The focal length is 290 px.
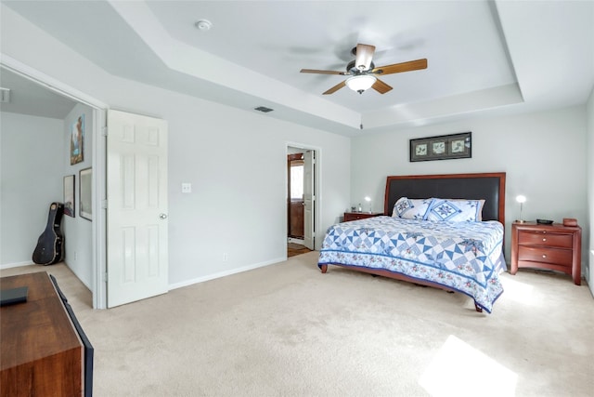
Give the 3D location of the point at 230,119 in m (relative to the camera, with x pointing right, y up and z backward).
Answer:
(-0.94, 1.12, -4.13)

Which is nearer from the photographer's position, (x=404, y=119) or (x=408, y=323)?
(x=408, y=323)

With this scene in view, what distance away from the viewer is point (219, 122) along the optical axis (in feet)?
13.1

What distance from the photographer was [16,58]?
2043 millimetres

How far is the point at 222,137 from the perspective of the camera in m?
4.04

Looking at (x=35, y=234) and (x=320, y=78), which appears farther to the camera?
(x=35, y=234)

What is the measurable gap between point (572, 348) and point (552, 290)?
5.06 ft

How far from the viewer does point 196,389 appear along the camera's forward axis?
1771mm

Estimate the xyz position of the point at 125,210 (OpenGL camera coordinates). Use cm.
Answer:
(-181, -13, -308)

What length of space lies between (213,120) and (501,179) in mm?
4434

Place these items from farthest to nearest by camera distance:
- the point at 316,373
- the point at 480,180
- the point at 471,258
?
the point at 480,180 > the point at 471,258 > the point at 316,373

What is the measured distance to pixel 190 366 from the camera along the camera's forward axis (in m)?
1.99

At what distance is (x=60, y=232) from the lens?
188 inches

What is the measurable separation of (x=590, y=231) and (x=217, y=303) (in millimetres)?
4491

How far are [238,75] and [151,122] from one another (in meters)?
1.13

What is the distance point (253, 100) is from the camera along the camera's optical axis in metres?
3.87

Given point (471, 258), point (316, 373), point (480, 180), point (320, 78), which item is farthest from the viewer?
point (480, 180)

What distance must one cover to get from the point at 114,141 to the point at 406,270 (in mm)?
3499

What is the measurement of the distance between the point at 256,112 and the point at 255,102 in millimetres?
440

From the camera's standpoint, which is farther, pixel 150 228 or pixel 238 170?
pixel 238 170

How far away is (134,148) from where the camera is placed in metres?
3.14

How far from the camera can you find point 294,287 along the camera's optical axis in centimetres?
357

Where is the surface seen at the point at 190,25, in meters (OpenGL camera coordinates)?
(-0.97, 1.57, -2.65)
